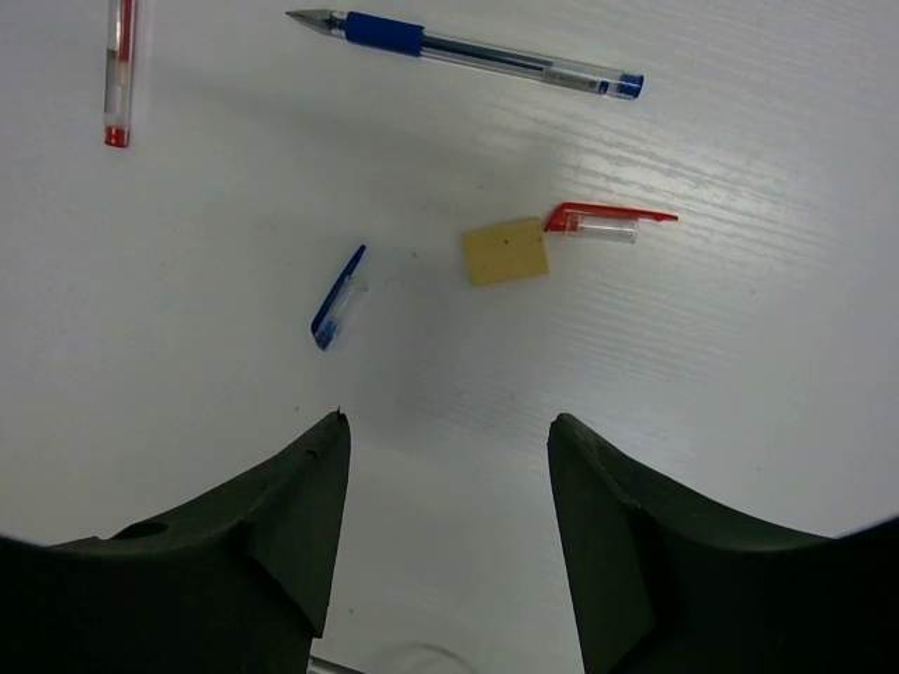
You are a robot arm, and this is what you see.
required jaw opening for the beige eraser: 2.2 centimetres
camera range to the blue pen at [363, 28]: 20.8 centimetres
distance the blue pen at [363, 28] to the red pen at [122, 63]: 10.5 centimetres
